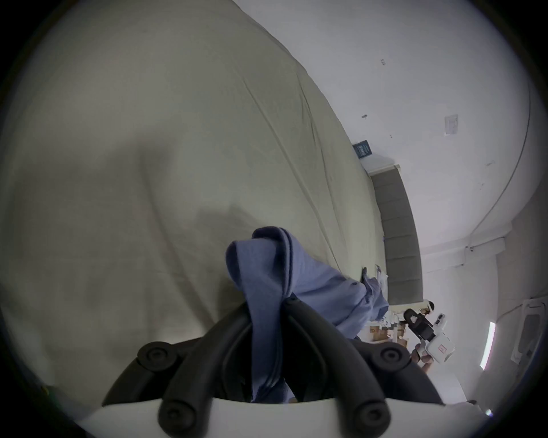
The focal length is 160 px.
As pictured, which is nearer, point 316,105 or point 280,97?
point 280,97

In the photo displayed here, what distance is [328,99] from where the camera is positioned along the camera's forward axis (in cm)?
81.7

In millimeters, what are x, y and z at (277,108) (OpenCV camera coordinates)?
(6, -191, 235)

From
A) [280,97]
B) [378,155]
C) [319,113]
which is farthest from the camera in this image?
[378,155]

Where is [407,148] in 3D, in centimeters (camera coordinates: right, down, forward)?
(110.8, -59.5, 96.9)

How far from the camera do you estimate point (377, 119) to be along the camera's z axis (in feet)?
2.778

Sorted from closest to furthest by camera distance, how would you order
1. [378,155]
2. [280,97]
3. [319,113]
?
[280,97] → [319,113] → [378,155]

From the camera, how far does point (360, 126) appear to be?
943mm

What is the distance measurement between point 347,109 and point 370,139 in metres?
0.315

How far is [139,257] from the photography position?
88 millimetres

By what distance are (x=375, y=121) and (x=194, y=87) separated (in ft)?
4.056

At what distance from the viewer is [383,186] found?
3.973 feet

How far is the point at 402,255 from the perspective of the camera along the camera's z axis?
2.947 ft

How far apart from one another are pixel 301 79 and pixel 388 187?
46.57 inches

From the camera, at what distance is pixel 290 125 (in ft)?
0.829

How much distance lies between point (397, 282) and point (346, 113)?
1.209m

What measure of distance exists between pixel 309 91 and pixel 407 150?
3.727 feet

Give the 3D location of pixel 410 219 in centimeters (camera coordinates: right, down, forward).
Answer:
(103.1, 0.1, 94.7)

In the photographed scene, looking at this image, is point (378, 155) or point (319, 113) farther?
point (378, 155)

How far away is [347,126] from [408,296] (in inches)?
49.54

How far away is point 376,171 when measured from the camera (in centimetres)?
128.1

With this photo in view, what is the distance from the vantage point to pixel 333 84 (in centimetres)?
71.6

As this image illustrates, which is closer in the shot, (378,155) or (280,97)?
(280,97)
